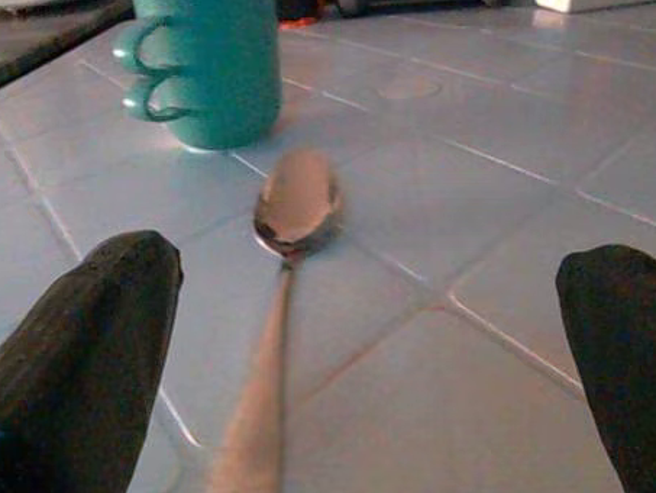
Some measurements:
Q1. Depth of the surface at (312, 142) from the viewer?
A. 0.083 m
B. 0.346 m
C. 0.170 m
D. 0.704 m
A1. B. 0.346 m

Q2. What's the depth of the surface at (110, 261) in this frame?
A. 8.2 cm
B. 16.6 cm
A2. A. 8.2 cm

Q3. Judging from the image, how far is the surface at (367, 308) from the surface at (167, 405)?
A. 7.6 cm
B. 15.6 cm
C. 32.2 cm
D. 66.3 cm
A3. A. 7.6 cm

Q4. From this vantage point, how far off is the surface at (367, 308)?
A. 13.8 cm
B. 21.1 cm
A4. B. 21.1 cm

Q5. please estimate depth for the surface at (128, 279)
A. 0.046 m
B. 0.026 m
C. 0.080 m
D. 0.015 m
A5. C. 0.080 m

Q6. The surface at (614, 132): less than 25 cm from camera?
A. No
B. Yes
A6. A. No

